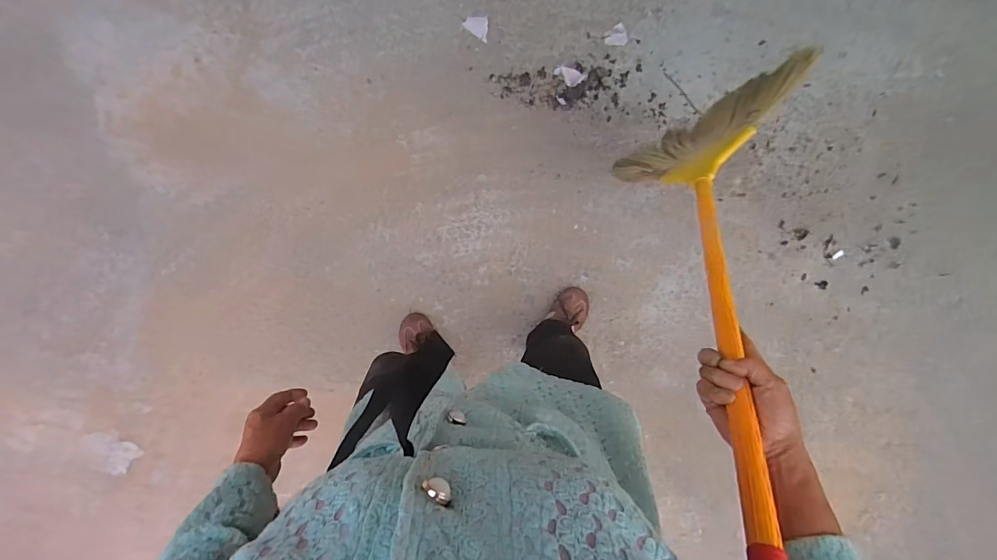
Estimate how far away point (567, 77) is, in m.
1.095
